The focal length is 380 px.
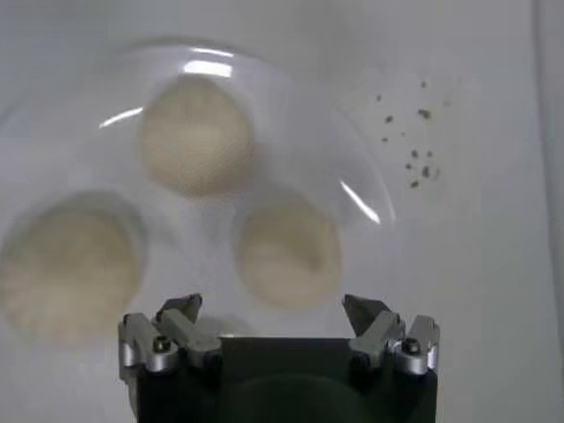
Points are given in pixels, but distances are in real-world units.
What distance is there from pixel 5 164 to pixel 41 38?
0.093m

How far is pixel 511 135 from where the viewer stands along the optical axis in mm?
360

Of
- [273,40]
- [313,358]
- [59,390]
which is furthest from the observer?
[273,40]

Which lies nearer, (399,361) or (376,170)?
(399,361)

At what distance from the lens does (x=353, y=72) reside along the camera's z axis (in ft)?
1.036

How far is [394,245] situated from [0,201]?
0.286 metres

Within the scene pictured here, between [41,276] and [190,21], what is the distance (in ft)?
0.690

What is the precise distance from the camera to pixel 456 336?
0.330 meters

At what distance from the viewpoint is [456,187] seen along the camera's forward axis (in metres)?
0.338

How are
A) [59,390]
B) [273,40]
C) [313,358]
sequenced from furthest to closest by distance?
[273,40], [59,390], [313,358]

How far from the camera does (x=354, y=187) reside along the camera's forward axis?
11.89 inches

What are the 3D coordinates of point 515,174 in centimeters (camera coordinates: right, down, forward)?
(21.2, -3.4, 35.8)

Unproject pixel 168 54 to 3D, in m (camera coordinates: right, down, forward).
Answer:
(-0.080, -0.110, 0.258)

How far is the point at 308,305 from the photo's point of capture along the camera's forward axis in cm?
29.0

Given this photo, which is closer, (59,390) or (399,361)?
(399,361)

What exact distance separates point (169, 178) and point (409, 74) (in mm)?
223

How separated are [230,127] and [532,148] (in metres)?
0.286

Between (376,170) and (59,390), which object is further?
(376,170)

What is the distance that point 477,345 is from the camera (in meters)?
0.335

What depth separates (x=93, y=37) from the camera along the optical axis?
0.257 meters

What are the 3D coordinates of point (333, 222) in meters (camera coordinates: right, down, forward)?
(0.040, 0.009, 0.299)

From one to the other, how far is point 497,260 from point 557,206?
0.086 m

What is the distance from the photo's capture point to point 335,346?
16.2cm
